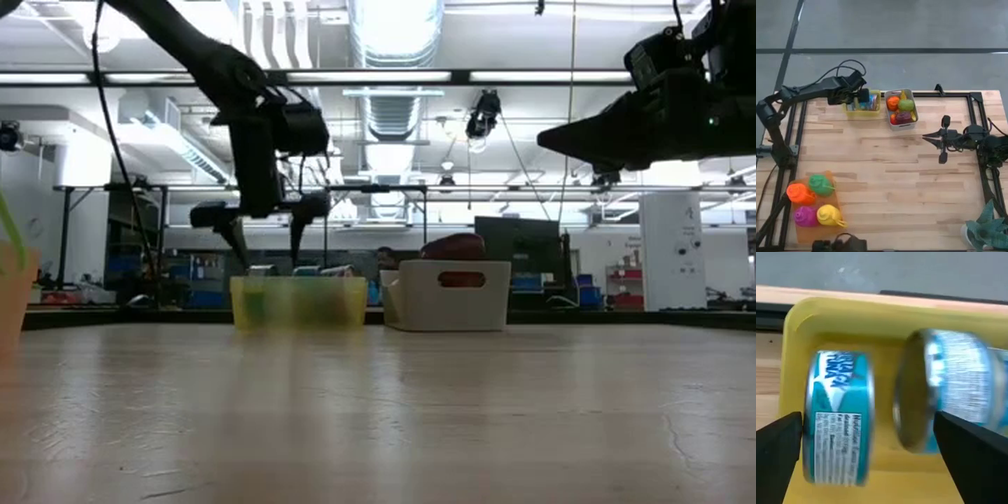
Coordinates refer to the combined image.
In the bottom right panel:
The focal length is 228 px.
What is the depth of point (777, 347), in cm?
19.4
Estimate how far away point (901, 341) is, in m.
0.20
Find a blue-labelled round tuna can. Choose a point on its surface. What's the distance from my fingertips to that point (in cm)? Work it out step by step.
Where the fingertips would meet: at (870, 419), depth: about 11.0 cm
Blue-labelled round tuna can: at (836, 418), depth: about 10.9 cm
Ahead = object depth - fingertip depth = 10.9 - 11.0 = -0.1 cm
Right of the fingertips: about -1.6 cm
Down from the fingertips: about 0.0 cm
Total distance = sqrt(ahead^2 + right^2 + down^2) = sqrt((-0.1)^2 + (-1.6)^2 + 0.0^2) = 1.6 cm
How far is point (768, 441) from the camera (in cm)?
7.2
